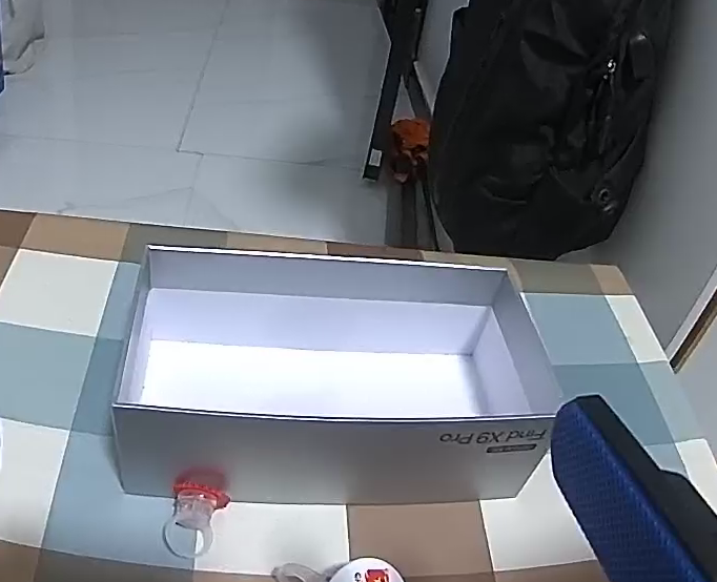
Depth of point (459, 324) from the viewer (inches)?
Roughly 13.5 in.
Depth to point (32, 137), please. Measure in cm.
Roughly 118.0 cm.
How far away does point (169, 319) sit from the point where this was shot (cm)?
Roughly 31.5 cm.
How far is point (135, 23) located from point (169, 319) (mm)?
Roughly 1712 mm.
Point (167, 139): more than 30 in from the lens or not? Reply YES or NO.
YES.
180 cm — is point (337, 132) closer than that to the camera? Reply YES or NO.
YES.
